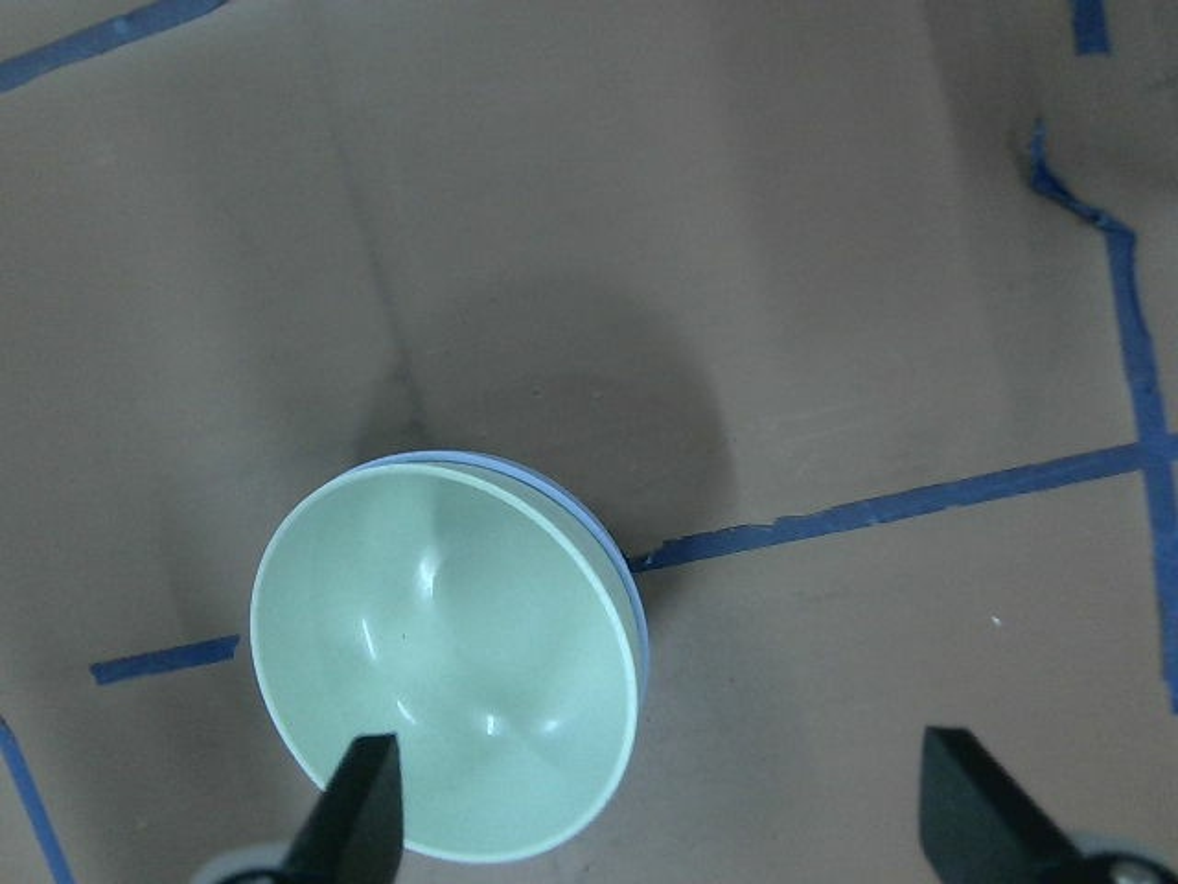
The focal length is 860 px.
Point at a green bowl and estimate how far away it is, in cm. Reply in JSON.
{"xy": [438, 606], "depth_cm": 33.5}
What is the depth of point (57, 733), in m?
0.380
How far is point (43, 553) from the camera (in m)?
0.361
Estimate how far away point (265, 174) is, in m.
0.316
